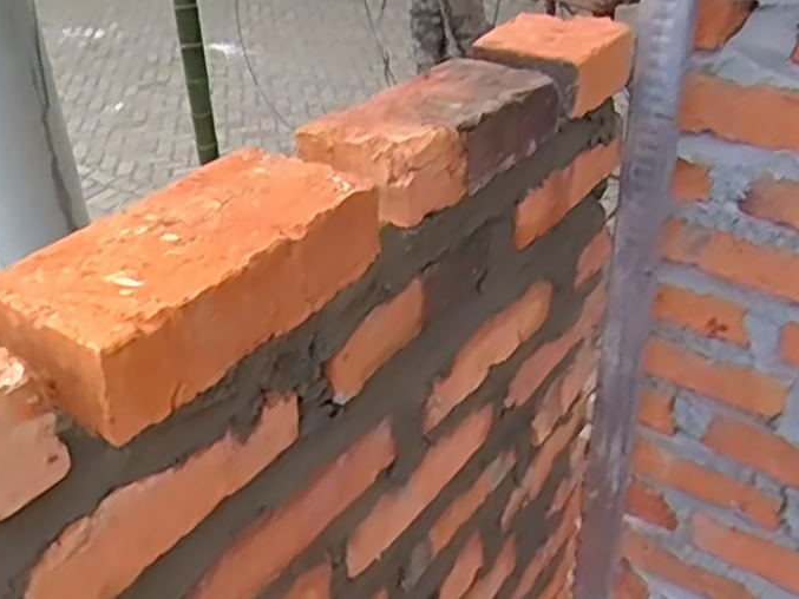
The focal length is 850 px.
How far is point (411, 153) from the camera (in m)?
0.47
